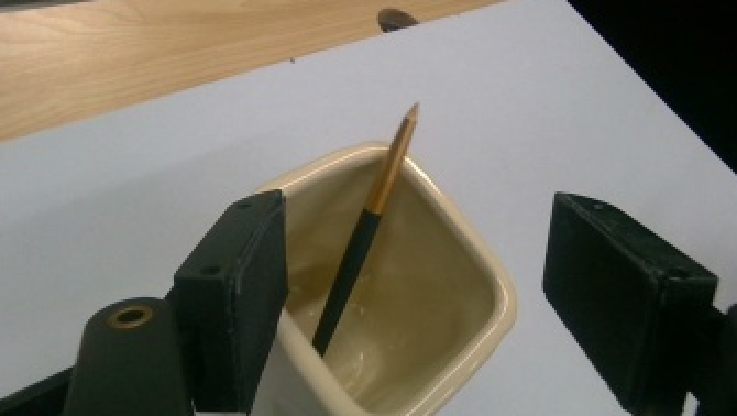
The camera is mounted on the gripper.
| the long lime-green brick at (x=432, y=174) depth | not visible |
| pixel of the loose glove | not in frame |
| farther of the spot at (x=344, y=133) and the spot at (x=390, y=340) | the spot at (x=344, y=133) |
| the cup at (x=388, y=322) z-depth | 8.7 inches |
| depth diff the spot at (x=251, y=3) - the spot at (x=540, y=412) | 4.3 inches |
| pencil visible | yes |
